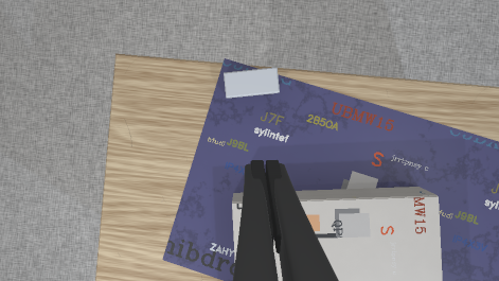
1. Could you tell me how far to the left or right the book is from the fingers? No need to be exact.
5 inches right.
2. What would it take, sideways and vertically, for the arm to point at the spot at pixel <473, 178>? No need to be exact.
9 inches right and 4 inches down.
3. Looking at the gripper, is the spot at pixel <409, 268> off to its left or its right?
Right.
